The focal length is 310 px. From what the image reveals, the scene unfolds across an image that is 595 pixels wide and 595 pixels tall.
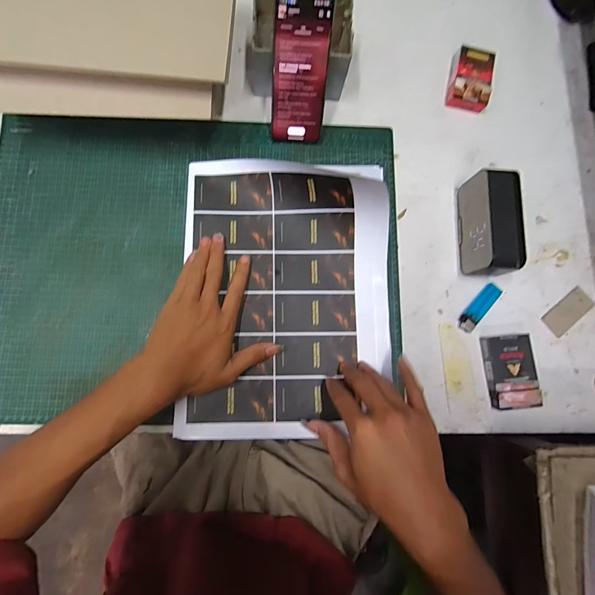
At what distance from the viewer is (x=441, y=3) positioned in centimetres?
55.6

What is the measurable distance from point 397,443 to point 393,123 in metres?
0.47

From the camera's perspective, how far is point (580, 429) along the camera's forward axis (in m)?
0.47

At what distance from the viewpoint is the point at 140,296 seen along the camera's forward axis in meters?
0.43

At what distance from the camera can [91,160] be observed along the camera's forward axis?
444 mm

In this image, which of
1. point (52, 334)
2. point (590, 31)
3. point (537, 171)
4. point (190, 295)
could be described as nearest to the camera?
point (190, 295)

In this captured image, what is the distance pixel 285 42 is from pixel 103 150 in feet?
0.98

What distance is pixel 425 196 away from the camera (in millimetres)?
490

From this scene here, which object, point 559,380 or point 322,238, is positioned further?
point 559,380

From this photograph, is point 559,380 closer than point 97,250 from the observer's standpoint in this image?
No

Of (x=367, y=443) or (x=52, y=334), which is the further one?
(x=52, y=334)

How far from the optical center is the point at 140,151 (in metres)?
0.45

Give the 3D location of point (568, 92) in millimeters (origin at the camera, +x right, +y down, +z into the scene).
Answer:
(457, -348, 551)

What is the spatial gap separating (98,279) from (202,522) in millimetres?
358

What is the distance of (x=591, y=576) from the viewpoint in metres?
0.34

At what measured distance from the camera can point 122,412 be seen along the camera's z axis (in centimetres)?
28.2

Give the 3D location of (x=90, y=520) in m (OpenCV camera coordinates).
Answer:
(-0.689, 0.742, 1.012)

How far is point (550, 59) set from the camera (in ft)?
1.81

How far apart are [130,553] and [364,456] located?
38.4 cm

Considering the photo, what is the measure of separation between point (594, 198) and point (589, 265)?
0.12 meters

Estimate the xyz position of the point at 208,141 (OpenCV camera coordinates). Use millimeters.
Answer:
(-138, -241, 470)

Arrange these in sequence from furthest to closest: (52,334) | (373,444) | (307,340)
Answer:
(52,334) > (307,340) > (373,444)

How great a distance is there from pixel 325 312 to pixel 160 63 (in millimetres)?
430
